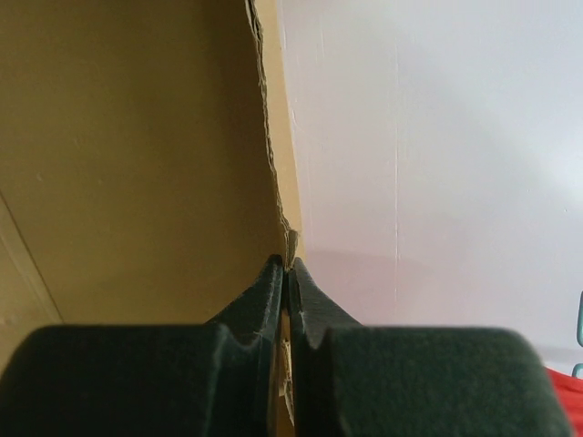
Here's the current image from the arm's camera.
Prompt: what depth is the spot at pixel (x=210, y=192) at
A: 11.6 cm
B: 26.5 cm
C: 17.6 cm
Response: C

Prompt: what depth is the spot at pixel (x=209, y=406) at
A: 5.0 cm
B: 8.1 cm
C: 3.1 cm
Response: C

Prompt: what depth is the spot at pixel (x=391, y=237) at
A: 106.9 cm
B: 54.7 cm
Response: B

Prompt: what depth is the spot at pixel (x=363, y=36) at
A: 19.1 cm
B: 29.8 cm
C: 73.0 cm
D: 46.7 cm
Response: D

